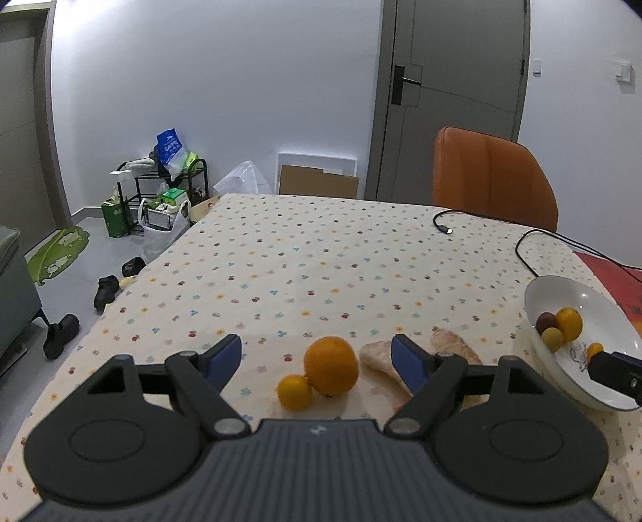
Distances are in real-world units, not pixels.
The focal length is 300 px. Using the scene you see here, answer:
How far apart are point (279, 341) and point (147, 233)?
1.64 m

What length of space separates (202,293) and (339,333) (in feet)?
0.49

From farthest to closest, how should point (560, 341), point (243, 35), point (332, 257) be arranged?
1. point (243, 35)
2. point (332, 257)
3. point (560, 341)

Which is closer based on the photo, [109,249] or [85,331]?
[85,331]

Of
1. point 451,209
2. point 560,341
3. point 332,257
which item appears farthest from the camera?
point 451,209

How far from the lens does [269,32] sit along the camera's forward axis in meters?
1.28

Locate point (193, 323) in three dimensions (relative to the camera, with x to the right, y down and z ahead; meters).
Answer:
(-0.119, 0.052, 0.264)

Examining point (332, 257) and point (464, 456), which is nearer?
point (464, 456)

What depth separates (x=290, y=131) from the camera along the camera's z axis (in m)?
1.61

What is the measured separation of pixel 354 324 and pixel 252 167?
1.50 m

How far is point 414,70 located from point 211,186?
144.0 cm

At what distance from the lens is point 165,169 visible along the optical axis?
161.2cm

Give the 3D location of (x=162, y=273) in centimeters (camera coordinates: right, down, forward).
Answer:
(-18.7, 0.6, 32.3)

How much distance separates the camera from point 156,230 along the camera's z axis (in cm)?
150.7

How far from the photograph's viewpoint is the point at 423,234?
0.45 meters

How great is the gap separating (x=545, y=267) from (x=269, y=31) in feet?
5.67

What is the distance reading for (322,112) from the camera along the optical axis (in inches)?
60.23

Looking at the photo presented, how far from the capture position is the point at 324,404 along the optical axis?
205 mm

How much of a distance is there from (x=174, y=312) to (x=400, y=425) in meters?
0.27

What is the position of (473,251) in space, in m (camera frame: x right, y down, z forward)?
(0.236, -0.026, 0.412)

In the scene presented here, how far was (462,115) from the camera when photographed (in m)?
1.41

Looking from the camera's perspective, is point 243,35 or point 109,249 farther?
point 109,249

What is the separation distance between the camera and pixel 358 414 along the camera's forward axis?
7.82 inches
